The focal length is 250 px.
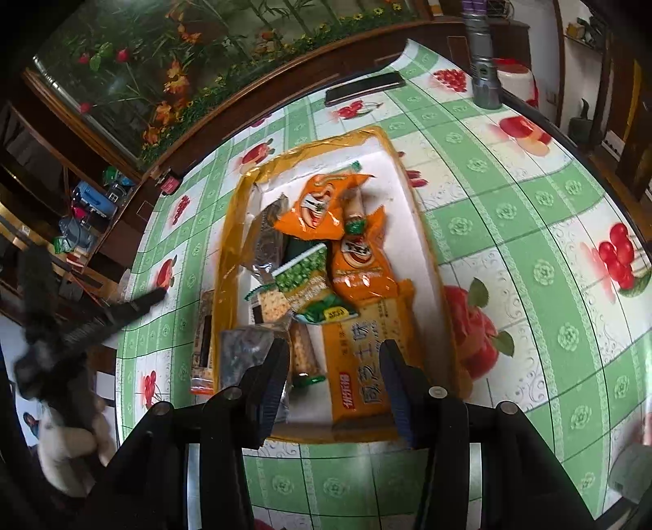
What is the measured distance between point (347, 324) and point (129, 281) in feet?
1.70

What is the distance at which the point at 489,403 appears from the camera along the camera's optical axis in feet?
0.45

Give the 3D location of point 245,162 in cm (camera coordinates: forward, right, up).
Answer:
(41.3, -16.3, 22.1)

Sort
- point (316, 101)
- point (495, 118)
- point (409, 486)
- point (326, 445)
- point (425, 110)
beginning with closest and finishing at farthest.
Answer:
point (409, 486) → point (326, 445) → point (495, 118) → point (425, 110) → point (316, 101)

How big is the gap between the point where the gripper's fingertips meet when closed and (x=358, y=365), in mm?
48

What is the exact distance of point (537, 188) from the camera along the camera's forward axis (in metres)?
0.18

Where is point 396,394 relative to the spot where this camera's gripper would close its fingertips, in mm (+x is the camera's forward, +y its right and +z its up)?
(-45, 23, -6)

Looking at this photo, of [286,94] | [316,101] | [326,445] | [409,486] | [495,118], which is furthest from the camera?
[286,94]

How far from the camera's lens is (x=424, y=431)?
0.204 ft

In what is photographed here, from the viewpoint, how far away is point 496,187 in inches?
7.80

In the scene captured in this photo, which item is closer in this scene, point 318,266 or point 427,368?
point 427,368

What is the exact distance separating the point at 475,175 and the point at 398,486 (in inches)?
11.40

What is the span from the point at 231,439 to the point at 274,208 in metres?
0.23

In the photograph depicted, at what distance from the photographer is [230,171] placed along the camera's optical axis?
0.43m

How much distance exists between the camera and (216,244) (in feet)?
1.10

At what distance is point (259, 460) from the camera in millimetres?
182

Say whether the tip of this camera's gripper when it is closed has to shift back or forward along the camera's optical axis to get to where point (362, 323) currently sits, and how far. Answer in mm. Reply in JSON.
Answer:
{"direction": "forward", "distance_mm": 51}

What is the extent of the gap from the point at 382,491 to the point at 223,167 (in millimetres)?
575

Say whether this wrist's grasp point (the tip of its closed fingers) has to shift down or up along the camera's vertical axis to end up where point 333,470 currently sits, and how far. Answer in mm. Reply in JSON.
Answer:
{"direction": "down", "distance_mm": 113}

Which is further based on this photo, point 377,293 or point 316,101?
point 316,101

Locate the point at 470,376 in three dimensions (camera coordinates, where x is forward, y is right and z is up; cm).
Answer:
(15.0, 9.9, -6.9)

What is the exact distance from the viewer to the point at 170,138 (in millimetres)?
955

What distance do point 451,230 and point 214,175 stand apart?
1.562 feet

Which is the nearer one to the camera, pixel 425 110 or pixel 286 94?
pixel 425 110

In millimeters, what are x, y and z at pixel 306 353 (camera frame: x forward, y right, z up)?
(193, -21, -58)

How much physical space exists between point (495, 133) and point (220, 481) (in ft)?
1.22

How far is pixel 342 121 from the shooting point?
1.134 feet
